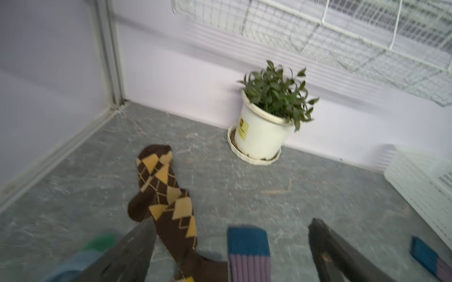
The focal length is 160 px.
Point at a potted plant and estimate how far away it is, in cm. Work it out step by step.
Location: (276, 108)
Opposite edges: (242, 108), (311, 113)
Size in pixels = sqrt((311 - 242)^2 + (113 - 108)^2) = 69 px
Actual size: about 15.1 cm
Distance = focal length * actual size / size in pixels = 160 * 15.1 / 69 = 35.0 cm
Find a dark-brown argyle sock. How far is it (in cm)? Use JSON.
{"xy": [162, 202], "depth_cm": 28.0}
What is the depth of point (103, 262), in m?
0.06
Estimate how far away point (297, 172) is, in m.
0.45
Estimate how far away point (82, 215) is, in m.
0.25
